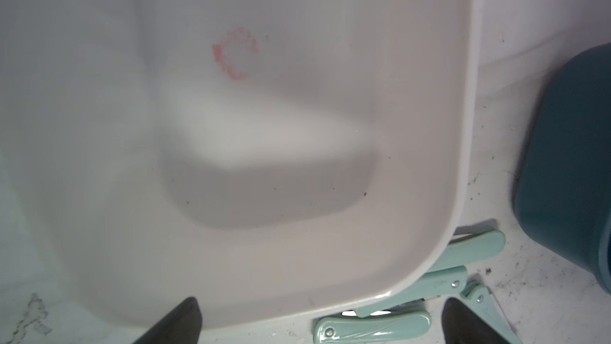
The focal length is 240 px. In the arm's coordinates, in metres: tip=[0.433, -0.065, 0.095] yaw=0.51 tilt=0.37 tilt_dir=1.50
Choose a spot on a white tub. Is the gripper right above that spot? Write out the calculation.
White tub: at (231, 116)
Where the gripper would land: (302, 236)
Error right in the image ≈ -0.041 m
Error up in the image ≈ 0.074 m
Image right, in the arm's axes = (cos(yaw), sin(yaw)) = (cos(0.51), sin(0.51)) = (0.873, 0.488)
Image up, in the arm's axes = (-sin(yaw), cos(yaw)) = (-0.488, 0.873)
Move = error right × image right + error up × image up = -0.041 × (0.873, 0.488) + 0.074 × (-0.488, 0.873) = (-0.072, 0.045) m
Goal = tip + move = (0.433, -0.065) + (-0.072, 0.045) = (0.361, -0.020) m
Distance to move = √((-0.072)² + 0.045²) = 0.085 m
Lined up (within 0.02 m)? 0.085 ≥ 0.02, so no
